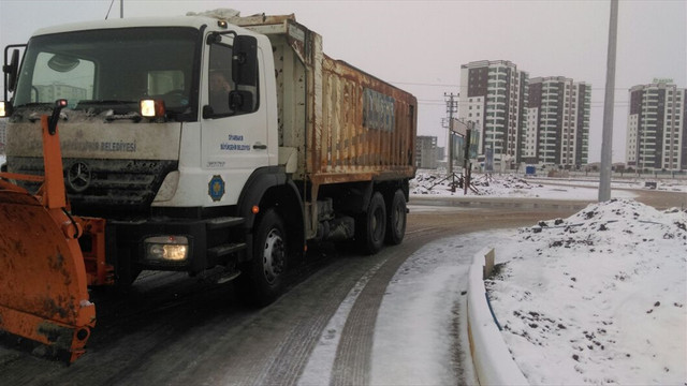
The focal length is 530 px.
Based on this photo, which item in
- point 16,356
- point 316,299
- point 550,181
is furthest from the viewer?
point 550,181

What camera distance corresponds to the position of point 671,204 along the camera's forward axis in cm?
2566

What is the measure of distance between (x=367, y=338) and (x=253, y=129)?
2416 millimetres

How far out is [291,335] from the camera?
5.06 metres

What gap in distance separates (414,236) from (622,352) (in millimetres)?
7791

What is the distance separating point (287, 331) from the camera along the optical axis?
516 centimetres

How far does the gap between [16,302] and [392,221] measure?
749 centimetres

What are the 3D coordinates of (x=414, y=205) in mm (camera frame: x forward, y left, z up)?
(21922, -2943, -509)

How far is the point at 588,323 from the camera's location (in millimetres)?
5059

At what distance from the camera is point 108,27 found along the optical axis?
507 cm

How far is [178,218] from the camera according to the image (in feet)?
15.2

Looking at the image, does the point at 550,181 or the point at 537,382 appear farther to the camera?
the point at 550,181

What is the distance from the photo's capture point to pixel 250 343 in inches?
190

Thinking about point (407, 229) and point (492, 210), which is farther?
point (492, 210)

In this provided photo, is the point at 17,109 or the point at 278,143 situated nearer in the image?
the point at 17,109

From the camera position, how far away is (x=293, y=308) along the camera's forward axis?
6000 mm

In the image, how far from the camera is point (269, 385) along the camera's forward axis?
392 centimetres

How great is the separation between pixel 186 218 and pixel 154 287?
2.49 m

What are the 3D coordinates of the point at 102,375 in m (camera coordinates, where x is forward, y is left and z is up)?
(4.05, 1.83, -1.39)

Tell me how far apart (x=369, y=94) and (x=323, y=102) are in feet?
7.18

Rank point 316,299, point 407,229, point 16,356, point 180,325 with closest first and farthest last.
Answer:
point 16,356, point 180,325, point 316,299, point 407,229

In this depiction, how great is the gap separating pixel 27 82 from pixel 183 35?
1708mm

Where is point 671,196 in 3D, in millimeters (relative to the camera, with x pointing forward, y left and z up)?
(33188, -20465, -234)
